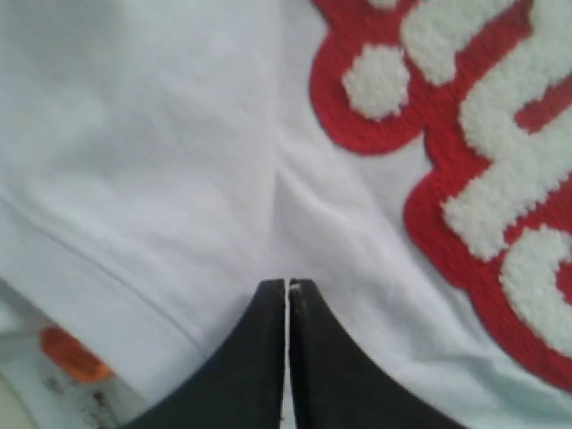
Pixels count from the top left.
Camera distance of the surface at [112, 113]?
5.4 in.
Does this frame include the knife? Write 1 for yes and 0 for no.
0
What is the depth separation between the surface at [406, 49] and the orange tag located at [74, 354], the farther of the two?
0.8 in.
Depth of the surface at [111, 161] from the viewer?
5.6 in.
